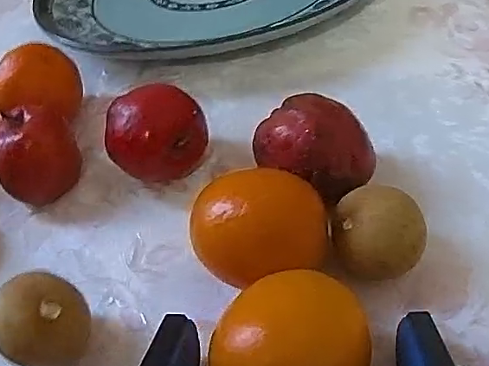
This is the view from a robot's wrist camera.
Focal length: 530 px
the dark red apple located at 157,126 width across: 31 mm.
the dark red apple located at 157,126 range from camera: 150 mm.
